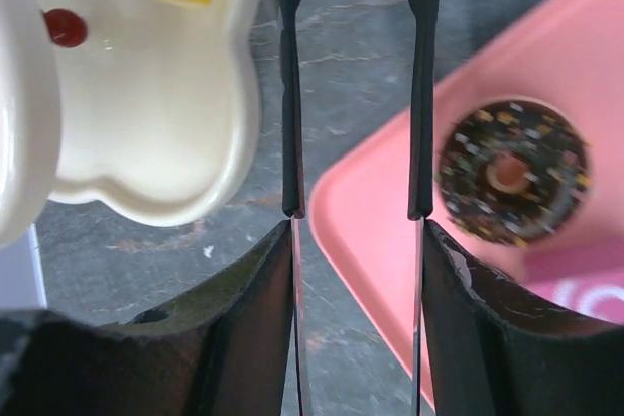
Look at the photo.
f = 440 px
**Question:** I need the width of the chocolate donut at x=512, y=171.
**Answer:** 6.4 centimetres.

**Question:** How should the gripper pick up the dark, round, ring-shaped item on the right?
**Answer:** Grip it gently by its outer edges so that it isn't squashed, and lift it straight up.

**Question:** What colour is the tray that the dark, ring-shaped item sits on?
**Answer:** The tray is pink.

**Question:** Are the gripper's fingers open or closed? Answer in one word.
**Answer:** Open

